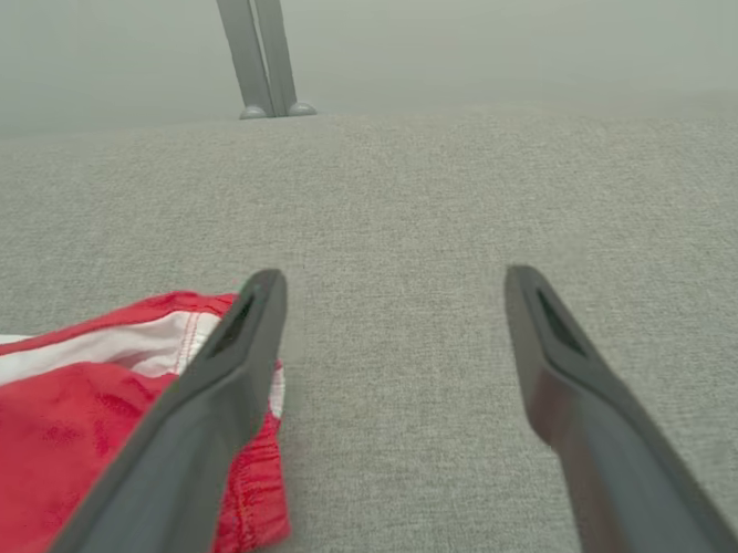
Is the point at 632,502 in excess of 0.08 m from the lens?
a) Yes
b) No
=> b
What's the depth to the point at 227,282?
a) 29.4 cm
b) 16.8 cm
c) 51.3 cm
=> a
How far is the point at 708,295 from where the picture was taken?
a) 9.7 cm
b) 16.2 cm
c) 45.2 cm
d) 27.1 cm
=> d
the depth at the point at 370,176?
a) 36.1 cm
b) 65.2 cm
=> a
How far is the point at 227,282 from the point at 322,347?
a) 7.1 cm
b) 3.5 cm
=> a
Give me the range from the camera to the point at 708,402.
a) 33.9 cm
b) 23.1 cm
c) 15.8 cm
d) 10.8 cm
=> b
